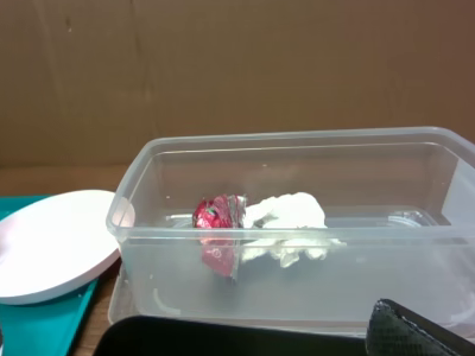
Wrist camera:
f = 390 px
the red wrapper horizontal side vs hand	right
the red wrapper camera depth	40.6 centimetres
